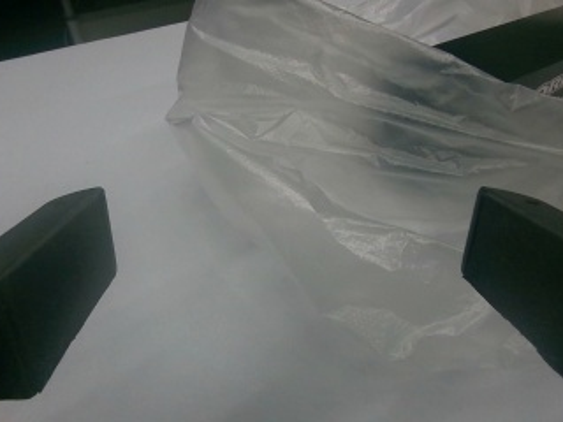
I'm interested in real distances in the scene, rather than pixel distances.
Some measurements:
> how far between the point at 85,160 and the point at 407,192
around 196 mm
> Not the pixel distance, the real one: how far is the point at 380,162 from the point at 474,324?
around 62 mm
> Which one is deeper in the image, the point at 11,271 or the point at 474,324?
the point at 474,324
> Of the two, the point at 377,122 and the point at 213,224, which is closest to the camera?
the point at 377,122
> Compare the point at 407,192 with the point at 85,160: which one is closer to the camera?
the point at 407,192
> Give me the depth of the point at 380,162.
around 143 mm
